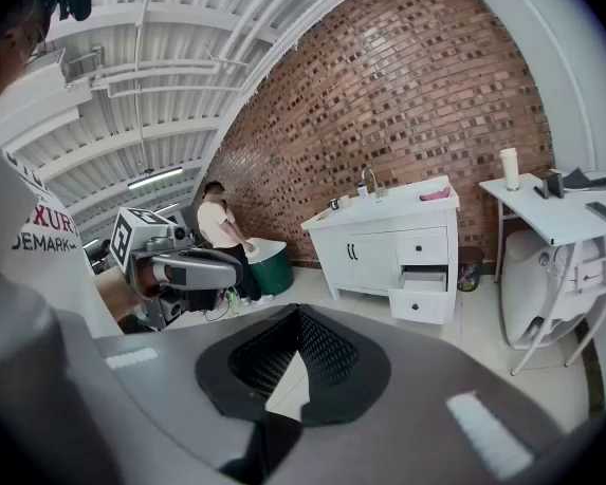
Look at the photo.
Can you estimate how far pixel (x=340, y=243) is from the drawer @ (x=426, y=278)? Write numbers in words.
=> sixty-eight centimetres
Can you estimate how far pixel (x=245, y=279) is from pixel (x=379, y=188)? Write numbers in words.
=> one hundred eighty centimetres
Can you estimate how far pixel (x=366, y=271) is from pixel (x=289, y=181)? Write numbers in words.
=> one hundred fifty-six centimetres
